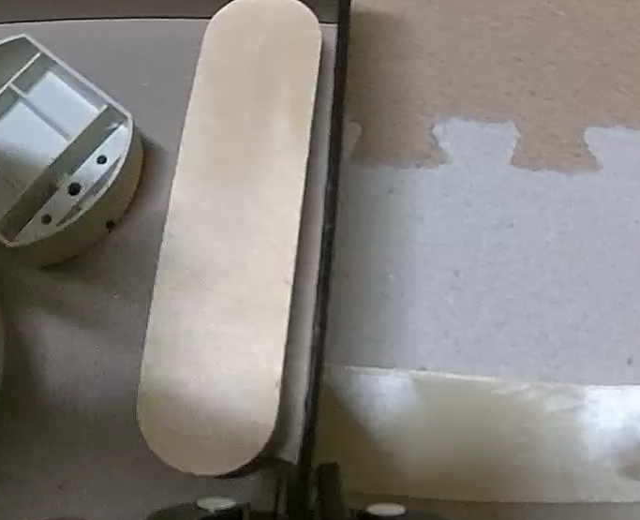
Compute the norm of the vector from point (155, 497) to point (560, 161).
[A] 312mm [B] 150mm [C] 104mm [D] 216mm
B
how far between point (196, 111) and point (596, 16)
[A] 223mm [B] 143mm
B
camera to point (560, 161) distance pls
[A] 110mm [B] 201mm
B
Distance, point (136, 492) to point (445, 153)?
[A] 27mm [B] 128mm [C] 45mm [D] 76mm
B
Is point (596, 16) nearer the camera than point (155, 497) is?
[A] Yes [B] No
B
